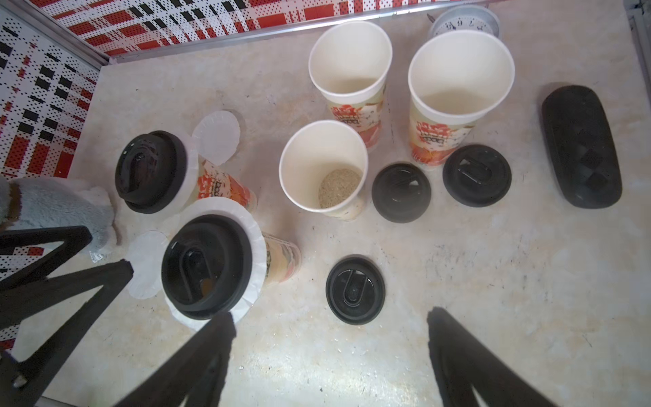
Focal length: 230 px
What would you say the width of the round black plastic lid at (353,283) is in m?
Best guess: 0.09 meters.
